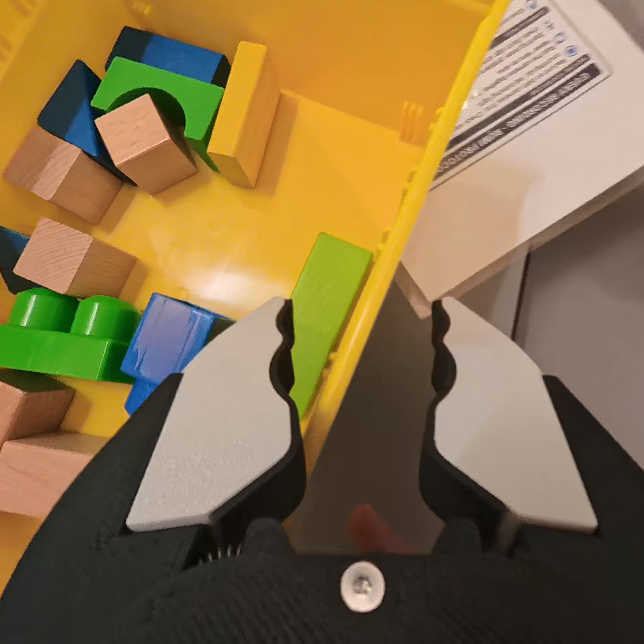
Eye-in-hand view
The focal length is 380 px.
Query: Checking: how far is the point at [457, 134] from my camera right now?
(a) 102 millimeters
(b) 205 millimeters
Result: b
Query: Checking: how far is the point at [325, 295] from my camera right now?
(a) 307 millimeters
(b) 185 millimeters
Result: b
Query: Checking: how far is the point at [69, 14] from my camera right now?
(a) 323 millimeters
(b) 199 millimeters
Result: b
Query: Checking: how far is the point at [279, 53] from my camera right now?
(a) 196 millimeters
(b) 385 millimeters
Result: a
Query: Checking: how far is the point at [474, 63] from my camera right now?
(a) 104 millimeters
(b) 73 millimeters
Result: a
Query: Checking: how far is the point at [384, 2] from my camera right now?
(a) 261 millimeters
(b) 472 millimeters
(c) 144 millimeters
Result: c
